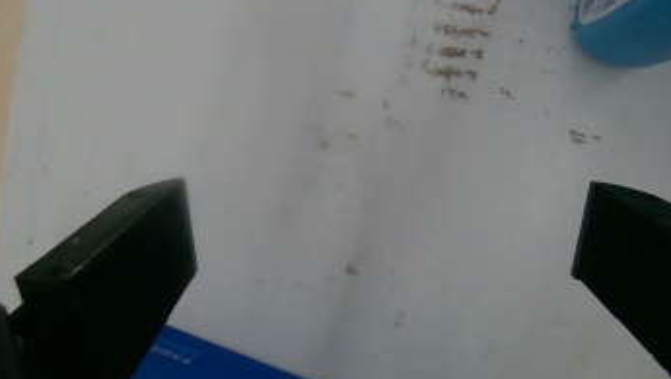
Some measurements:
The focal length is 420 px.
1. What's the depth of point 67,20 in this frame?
around 262 mm
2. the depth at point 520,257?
around 234 mm
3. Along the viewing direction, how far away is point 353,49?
around 234 mm
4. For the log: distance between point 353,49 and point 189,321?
around 199 mm
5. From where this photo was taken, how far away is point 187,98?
around 255 mm
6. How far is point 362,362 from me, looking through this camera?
around 259 mm
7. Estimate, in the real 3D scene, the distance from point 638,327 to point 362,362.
around 205 mm
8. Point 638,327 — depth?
around 74 mm
